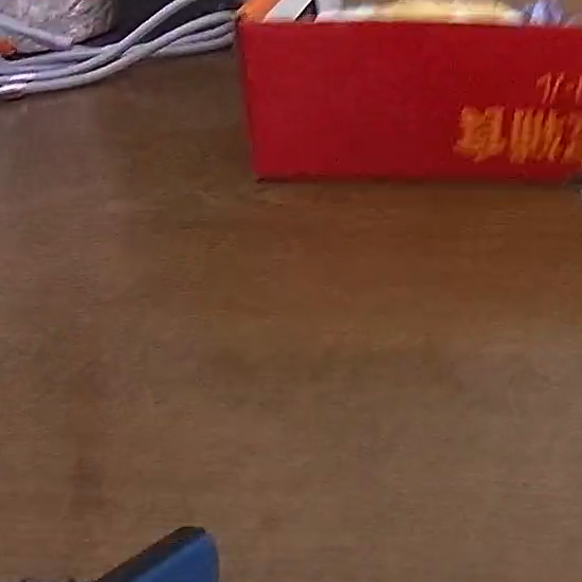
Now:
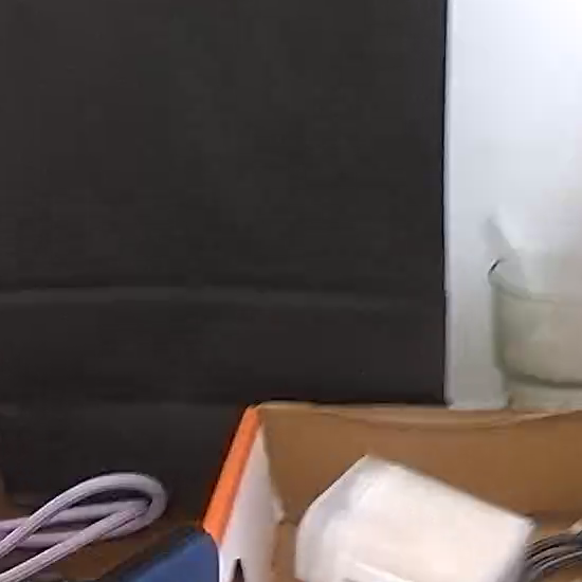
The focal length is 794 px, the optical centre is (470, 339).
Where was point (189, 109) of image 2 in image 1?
out of view
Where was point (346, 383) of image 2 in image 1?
out of view
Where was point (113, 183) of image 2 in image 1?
out of view
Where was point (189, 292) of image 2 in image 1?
out of view
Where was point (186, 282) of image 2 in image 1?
out of view
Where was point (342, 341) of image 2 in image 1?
out of view
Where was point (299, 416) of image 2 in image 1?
out of view
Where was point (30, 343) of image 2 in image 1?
out of view
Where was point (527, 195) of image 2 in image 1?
out of view
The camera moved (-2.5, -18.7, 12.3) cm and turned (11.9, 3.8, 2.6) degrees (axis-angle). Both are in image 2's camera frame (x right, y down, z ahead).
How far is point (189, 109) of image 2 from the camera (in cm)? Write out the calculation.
Match in image 1: out of view, so can't triangulate
Estimated depth ≈ 32.7 cm
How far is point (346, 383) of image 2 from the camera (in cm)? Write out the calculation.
Match in image 1: out of view, so can't triangulate
Estimated depth ≈ 38.1 cm
